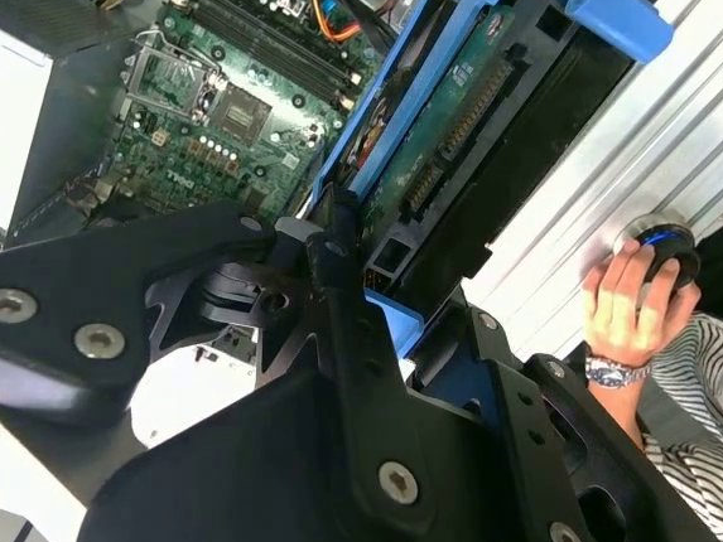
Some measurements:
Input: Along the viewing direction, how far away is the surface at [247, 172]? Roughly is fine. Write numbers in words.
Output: eighteen inches
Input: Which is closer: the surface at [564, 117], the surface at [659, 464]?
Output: the surface at [564, 117]
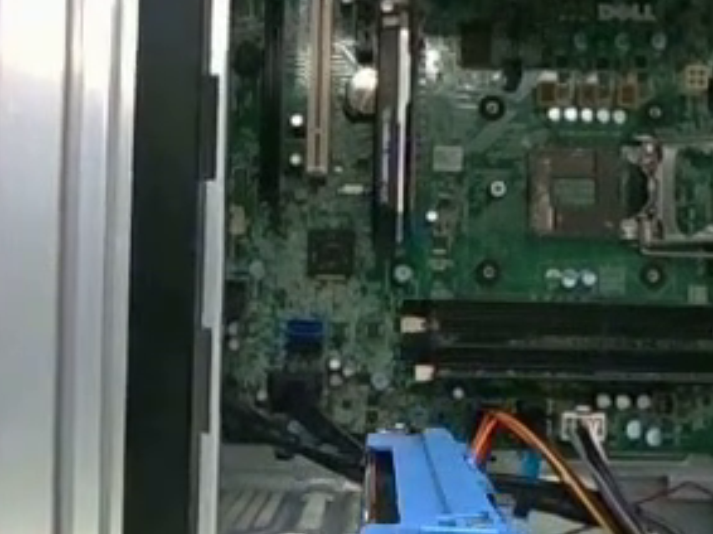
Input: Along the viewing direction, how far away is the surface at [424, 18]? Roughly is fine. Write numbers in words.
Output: eighteen inches
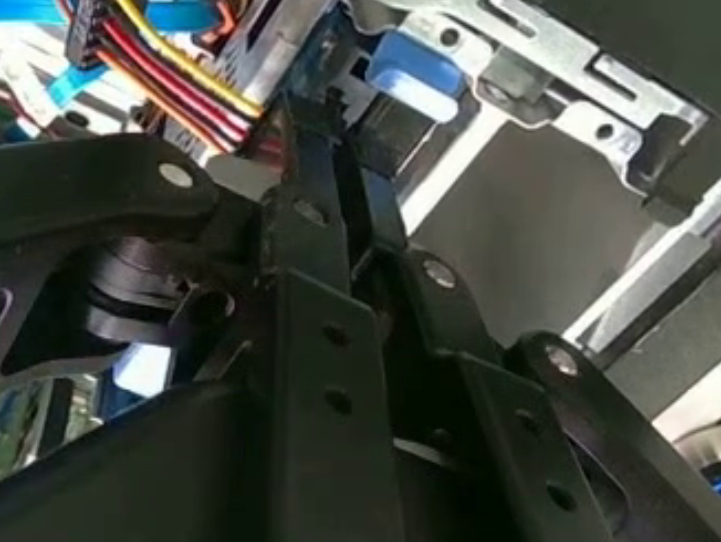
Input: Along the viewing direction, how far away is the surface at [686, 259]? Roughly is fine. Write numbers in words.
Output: seven inches
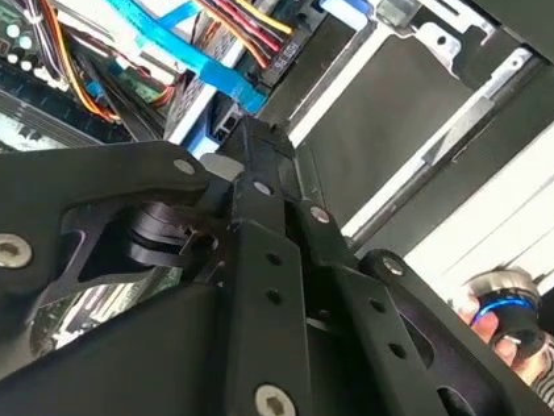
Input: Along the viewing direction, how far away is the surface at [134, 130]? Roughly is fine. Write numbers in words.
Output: eleven inches
